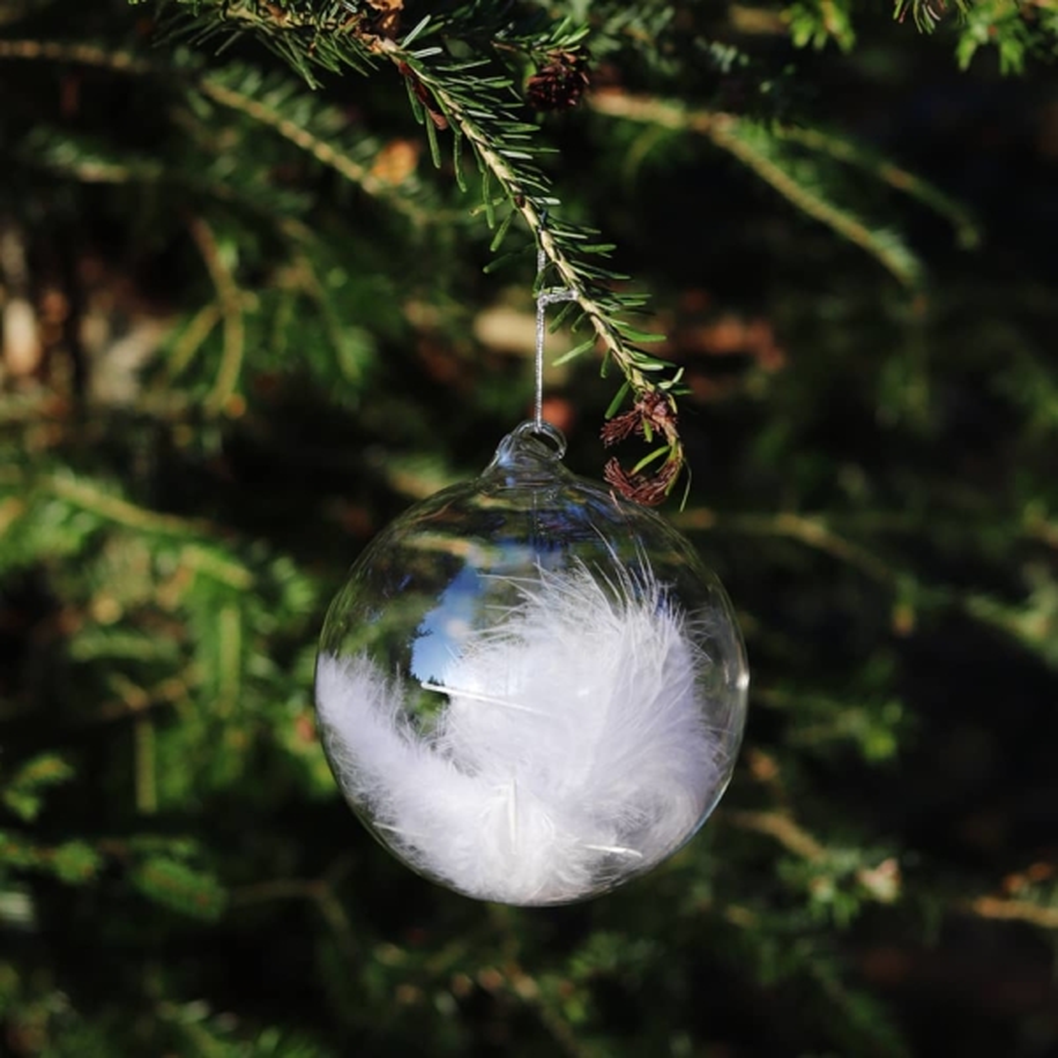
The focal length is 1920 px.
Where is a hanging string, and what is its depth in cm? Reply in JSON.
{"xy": [540, 318], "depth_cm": 37.4}
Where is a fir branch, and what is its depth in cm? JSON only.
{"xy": [552, 237], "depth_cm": 35.1}
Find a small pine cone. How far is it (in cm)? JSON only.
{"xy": [558, 81], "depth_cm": 37.1}
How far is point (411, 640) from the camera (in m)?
0.37
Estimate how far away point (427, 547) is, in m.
0.38
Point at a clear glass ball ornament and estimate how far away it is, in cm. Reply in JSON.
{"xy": [531, 685], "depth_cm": 36.2}
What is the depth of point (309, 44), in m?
0.36
